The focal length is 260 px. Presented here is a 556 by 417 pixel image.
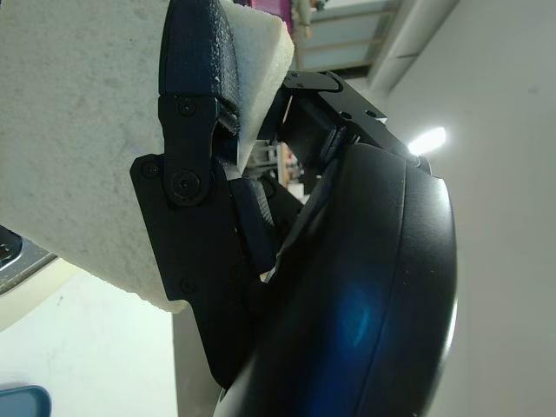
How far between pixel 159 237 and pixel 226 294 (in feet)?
0.08

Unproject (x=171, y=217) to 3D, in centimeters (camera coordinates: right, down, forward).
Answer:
(-2.8, 0.3, 7.3)

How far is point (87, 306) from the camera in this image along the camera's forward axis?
1.189 ft

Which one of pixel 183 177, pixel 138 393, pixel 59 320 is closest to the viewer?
pixel 183 177

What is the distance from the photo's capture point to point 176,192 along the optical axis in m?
0.07

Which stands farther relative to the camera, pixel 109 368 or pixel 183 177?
pixel 109 368

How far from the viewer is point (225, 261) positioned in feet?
0.24

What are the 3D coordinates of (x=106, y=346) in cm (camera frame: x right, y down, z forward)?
(-24.6, 21.1, 38.9)

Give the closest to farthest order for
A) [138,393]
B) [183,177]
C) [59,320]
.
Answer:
1. [183,177]
2. [59,320]
3. [138,393]

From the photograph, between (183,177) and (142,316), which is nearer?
(183,177)

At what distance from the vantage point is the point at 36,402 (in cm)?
27.6

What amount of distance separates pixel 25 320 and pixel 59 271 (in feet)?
0.67

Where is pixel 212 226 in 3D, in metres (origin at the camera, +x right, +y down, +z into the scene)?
(-0.016, 0.006, 0.073)

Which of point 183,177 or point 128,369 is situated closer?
point 183,177

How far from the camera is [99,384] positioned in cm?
36.8

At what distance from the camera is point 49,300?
1.015 feet

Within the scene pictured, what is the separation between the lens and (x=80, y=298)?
35.2cm

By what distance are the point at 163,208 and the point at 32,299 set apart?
12.7 cm

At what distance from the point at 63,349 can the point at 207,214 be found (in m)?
0.39

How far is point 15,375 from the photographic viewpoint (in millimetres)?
259

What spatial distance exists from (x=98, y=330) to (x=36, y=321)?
99 mm

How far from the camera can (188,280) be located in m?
0.07

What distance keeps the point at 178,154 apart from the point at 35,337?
0.36m
